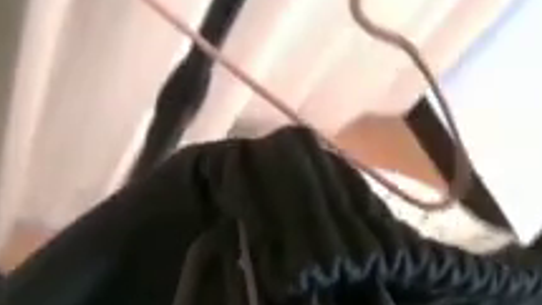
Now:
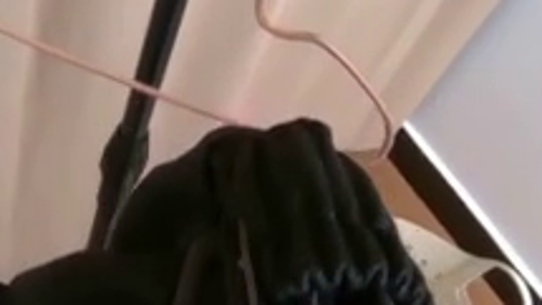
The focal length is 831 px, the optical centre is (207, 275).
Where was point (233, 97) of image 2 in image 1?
[268, 49]
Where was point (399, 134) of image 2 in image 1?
[420, 102]
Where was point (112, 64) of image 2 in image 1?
[155, 3]
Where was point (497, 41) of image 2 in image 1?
[532, 18]
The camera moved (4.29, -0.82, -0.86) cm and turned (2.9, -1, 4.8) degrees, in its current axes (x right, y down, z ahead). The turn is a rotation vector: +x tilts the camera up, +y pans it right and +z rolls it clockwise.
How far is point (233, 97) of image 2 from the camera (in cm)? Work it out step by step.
Match in image 1: (268, 49)
Lens distortion: small
Corrected for the turn = (268, 49) rotated by (-2.9, 1, -4.8) degrees = (265, 88)
Parallax in x = 265 - 233 = 32 px
Pixels from centre = 265 - 207 = 58 px
Depth = (focal length * move right - pixels from centre * move ahead) / parallax = (831 * 4.29 - 58 * (-0.86)) / 32 = (3564.99 - (-49.88)) / 32 = 3614.87 / 32 = 113.0 cm
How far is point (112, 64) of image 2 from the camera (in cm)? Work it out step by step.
Match in image 1: (155, 3)
Lens distortion: small
Corrected for the turn = (155, 3) rotated by (-2.9, 1, -4.8) degrees = (150, 54)
Parallax in x = 150 - 112 = 38 px
Pixels from centre = 150 - 207 = -57 px
Depth = (focal length * move right - pixels from centre * move ahead) / parallax = (831 * 4.29 - (-57) * (-0.86)) / 38 = (3564.99 - 49.02) / 38 = 3515.97 / 38 = 92.5 cm
